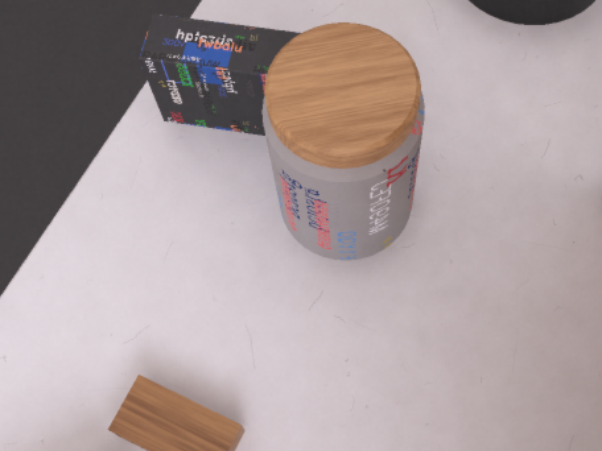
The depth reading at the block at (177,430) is 41.2 cm.
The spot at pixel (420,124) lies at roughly 37.0 cm from the camera.
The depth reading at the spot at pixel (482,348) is 43.3 cm.
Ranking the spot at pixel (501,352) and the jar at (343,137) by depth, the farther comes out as the spot at pixel (501,352).
